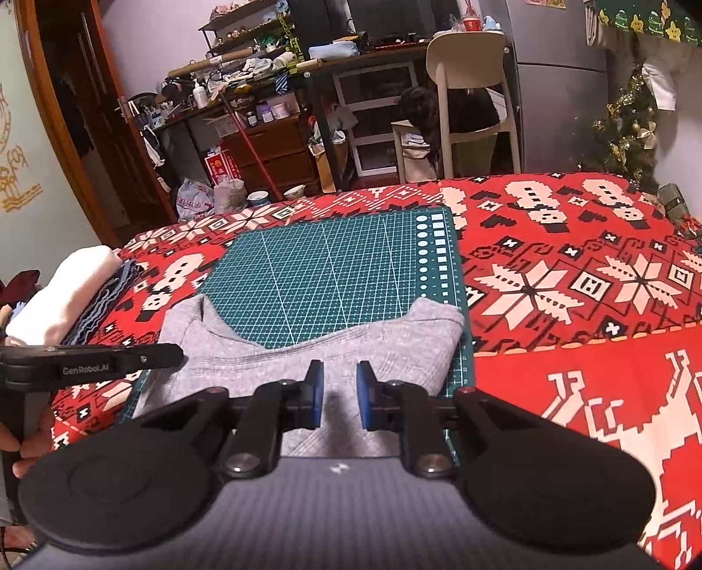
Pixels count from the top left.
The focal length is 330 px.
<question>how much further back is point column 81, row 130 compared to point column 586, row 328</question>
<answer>5.8 ft</answer>
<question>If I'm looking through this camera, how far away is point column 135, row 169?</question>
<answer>6.4 ft</answer>
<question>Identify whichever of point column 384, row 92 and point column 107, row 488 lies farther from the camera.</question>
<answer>point column 384, row 92</answer>
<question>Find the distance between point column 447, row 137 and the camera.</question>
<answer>2.8 ft</answer>
